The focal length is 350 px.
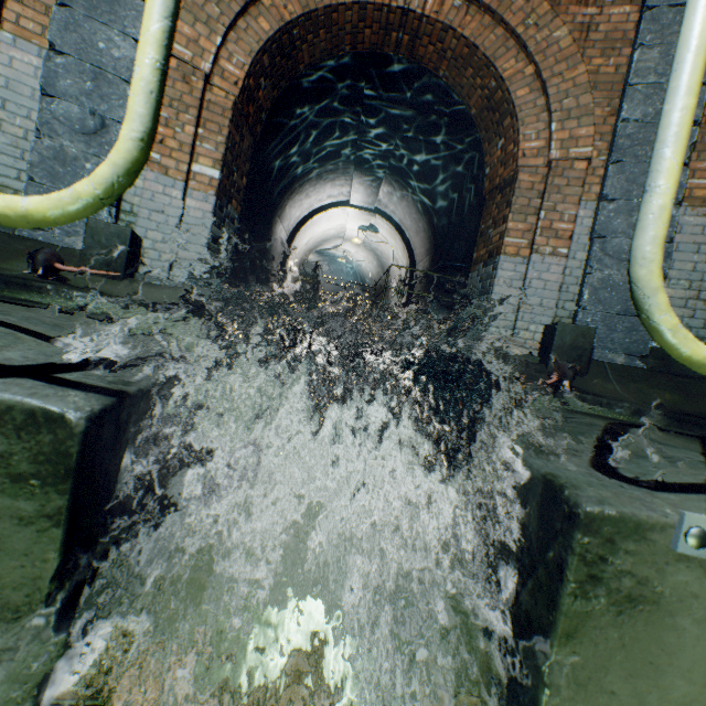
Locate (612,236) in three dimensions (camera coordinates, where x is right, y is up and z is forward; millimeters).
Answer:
(2636, 1181, 3582)

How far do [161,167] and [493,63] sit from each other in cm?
384

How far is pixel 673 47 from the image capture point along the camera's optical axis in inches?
137

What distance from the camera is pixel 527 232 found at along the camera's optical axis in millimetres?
4004

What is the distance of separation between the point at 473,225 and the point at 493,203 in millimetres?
4041

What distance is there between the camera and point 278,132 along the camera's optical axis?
6.66 meters

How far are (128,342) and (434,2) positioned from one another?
16.6 ft

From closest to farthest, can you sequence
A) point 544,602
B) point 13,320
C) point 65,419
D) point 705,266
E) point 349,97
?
point 65,419 → point 544,602 → point 13,320 → point 705,266 → point 349,97

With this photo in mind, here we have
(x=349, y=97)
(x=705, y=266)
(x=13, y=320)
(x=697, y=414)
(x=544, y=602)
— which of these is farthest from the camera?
(x=349, y=97)

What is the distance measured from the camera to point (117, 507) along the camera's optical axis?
2.88 feet

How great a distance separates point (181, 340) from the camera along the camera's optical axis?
7.22 feet

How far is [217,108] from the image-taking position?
378cm

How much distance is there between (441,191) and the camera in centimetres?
848

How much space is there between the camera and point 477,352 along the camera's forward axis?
13.1 feet

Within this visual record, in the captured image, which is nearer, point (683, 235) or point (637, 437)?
point (637, 437)

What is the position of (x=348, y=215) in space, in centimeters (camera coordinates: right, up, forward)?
(-18, 505, 1298)

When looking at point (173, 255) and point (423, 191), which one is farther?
point (423, 191)

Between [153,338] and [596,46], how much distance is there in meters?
5.31

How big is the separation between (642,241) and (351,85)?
7.26 meters

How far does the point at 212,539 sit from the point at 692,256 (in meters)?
4.77

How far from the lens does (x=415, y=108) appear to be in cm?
649

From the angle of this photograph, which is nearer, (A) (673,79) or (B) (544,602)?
(A) (673,79)

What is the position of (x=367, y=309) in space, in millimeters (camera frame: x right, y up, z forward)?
(812, 2376, 19250)
